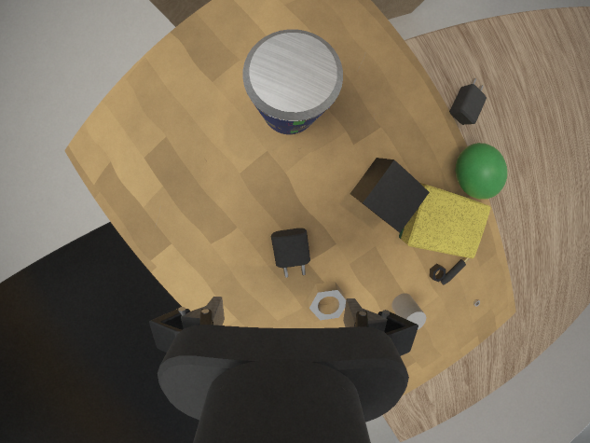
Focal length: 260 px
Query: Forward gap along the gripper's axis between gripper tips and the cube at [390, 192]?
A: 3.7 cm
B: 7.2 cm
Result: B
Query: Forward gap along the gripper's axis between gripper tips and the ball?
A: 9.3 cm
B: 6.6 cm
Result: B
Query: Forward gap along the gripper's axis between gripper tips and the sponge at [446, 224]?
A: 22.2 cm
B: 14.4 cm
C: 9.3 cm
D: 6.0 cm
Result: C
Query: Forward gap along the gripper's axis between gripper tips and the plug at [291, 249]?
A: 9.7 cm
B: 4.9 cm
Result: A
